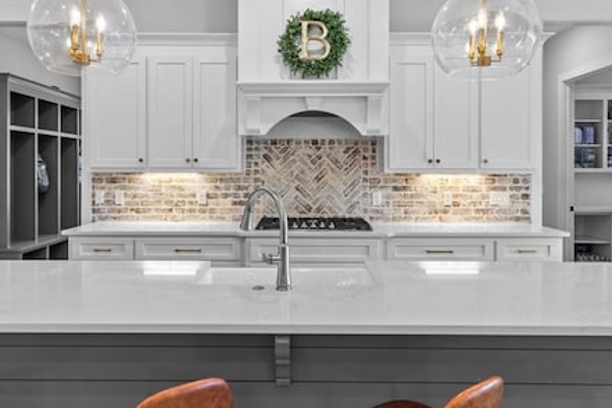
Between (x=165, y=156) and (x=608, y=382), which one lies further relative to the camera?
(x=165, y=156)

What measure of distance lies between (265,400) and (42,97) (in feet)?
14.8

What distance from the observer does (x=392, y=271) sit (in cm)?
233

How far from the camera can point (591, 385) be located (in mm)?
1915

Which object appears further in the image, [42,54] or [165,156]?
[165,156]

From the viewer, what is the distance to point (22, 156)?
5166mm

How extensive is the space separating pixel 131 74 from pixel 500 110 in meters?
2.72

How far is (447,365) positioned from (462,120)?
99.8 inches

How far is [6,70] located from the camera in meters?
5.40

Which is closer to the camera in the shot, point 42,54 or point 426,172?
point 42,54

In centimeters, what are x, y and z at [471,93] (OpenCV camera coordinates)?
(120, -81, 404)

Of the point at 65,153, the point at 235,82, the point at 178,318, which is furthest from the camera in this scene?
the point at 65,153

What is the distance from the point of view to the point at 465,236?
387cm

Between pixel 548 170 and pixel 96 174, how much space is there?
447 centimetres

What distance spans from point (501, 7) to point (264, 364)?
1507 millimetres

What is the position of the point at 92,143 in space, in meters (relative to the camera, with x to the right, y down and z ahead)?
(-1.59, -0.45, 4.04)

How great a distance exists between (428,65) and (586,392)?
2662 millimetres

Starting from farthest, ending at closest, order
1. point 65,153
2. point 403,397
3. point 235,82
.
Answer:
point 65,153 → point 235,82 → point 403,397

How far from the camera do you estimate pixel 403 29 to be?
13.8 feet

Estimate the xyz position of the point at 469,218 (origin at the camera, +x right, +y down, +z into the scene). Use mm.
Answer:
(1282, 110, 4387)

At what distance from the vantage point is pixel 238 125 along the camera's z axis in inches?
159

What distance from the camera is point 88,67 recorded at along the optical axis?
2.05 meters

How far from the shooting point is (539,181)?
14.0 feet
